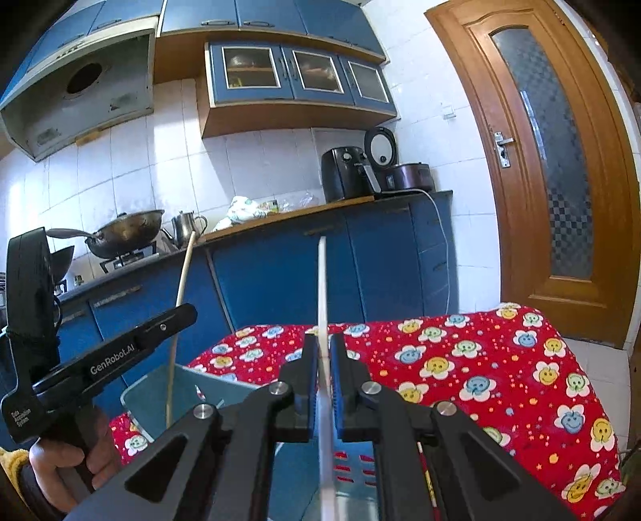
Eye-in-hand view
Range to the surface at x=402, y=130? Answer: about 1.268 meters
If I'm looking through this camera, how far away is the red flowered cloth at x=501, y=361? Answer: about 0.212 meters
What's the range from the camera to the bin at x=160, y=395? Answer: about 0.154 meters
which is deeper the surface at x=462, y=174 or the surface at x=364, y=393 Answer: the surface at x=462, y=174
I need to know: is the surface at x=291, y=347 nearer the camera than the surface at x=482, y=178 is? Write 1 for yes and 0 for no. Answer: 1
The red flowered cloth at x=501, y=361 from the bin at x=160, y=395, distance? Answer: about 0.341 meters
